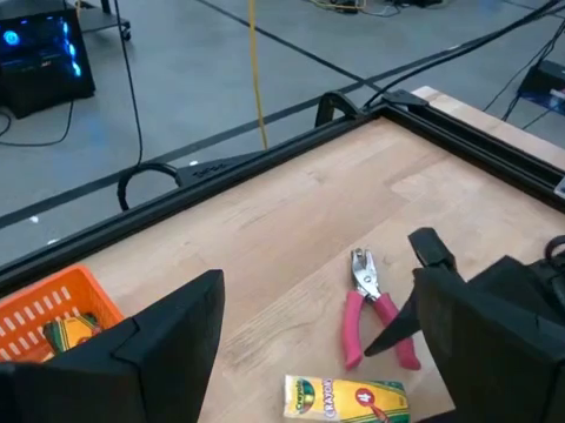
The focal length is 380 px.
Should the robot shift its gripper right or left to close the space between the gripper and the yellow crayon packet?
Right

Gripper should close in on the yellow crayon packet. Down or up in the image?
Down

